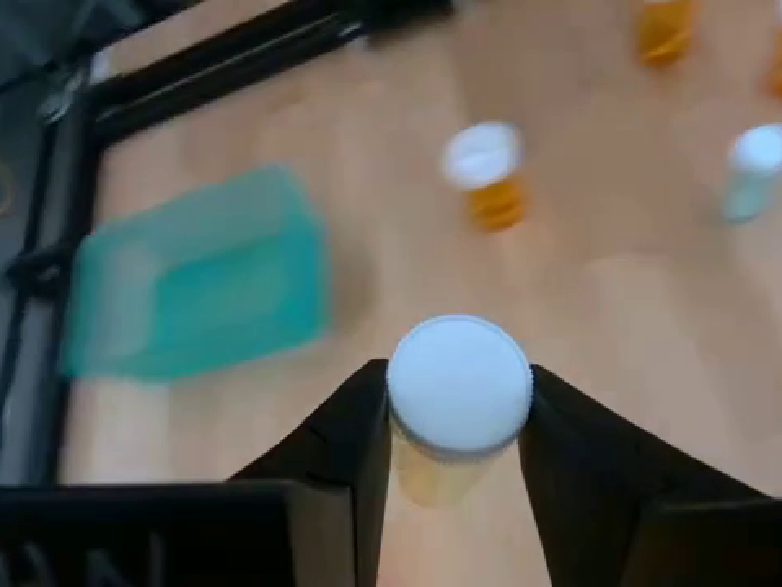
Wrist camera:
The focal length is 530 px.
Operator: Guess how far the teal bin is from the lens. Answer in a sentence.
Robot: It's 44.6 cm away.
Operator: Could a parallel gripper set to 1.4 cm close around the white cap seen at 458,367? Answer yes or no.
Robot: no
